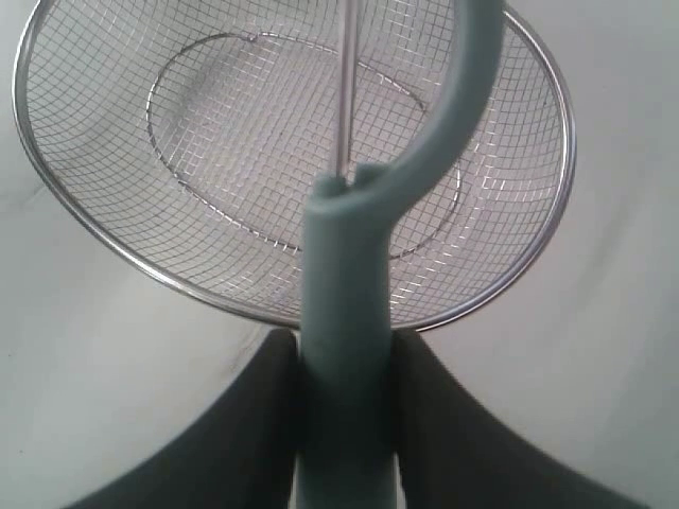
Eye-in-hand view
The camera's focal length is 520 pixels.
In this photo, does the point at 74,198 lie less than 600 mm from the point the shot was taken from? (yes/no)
yes
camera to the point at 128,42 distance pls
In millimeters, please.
The point at 128,42 sits about 356 mm away.
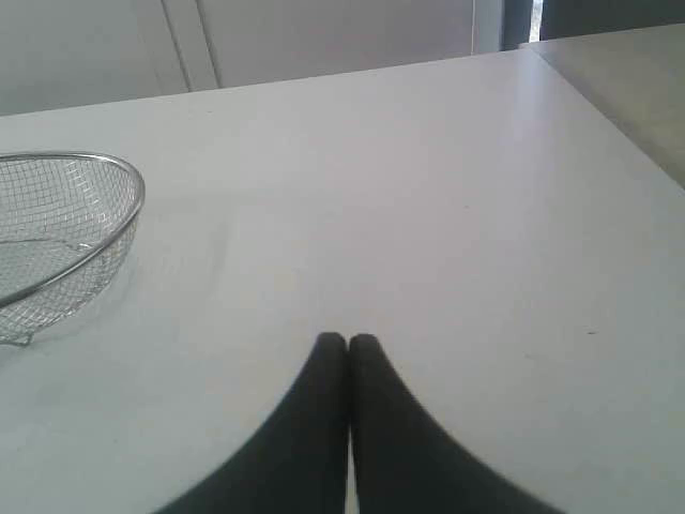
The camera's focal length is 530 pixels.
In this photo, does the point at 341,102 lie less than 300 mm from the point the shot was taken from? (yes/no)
no
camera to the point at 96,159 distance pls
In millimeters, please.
The point at 96,159 sits about 434 mm away.
